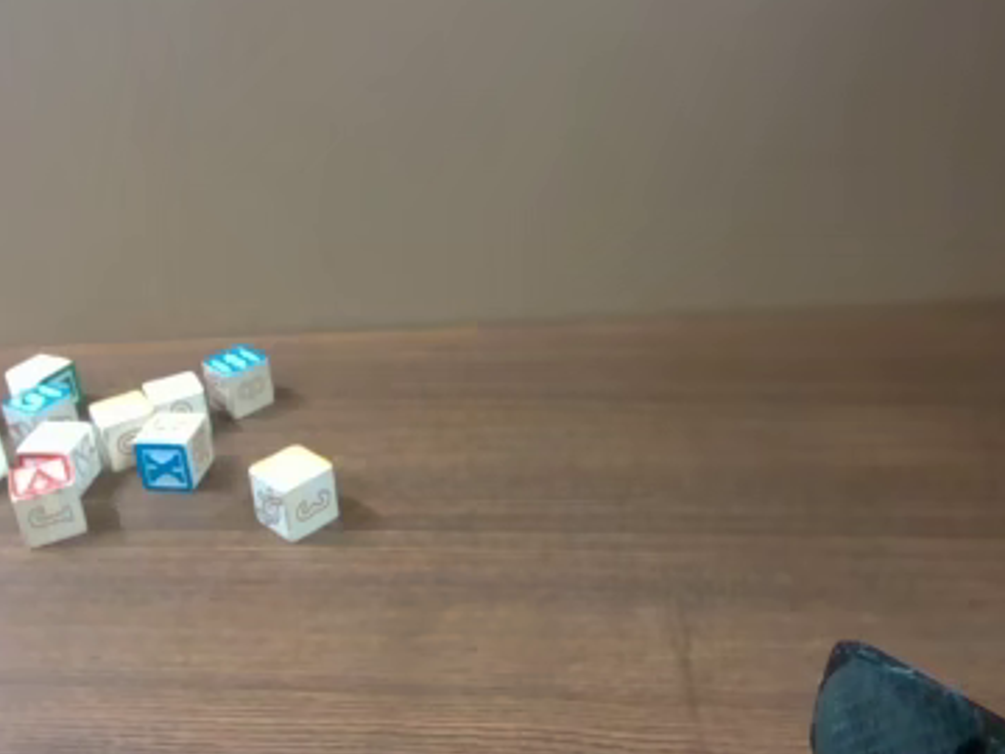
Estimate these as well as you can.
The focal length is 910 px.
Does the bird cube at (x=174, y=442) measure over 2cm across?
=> yes
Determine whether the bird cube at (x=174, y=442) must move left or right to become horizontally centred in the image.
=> right
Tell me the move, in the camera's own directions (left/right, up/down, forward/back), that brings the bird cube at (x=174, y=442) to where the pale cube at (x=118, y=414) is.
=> 4cm left; 1cm up; 3cm forward
